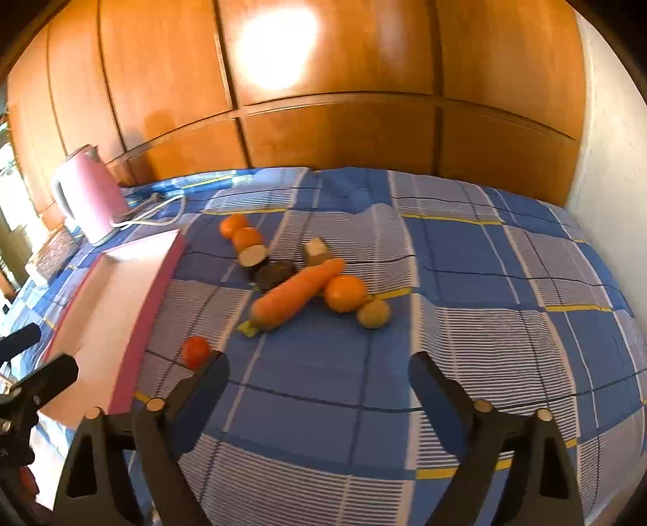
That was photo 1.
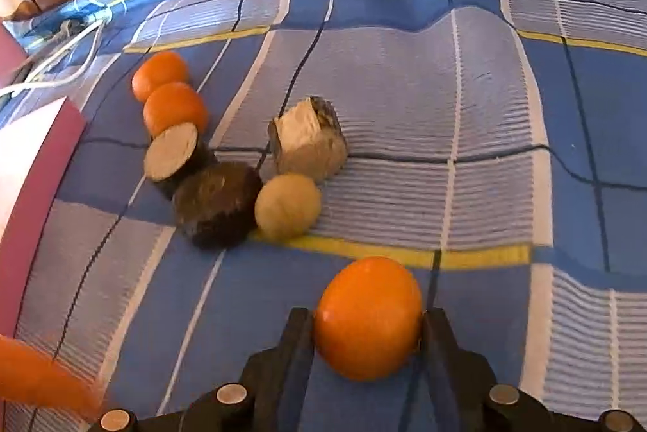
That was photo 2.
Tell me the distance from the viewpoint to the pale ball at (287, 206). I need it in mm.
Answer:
157
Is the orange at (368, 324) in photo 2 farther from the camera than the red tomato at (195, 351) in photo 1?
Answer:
no
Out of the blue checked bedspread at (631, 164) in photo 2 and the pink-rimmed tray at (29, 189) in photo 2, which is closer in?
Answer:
blue checked bedspread
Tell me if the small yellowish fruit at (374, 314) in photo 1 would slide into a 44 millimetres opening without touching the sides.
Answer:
yes
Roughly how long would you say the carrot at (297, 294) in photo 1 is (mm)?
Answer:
105
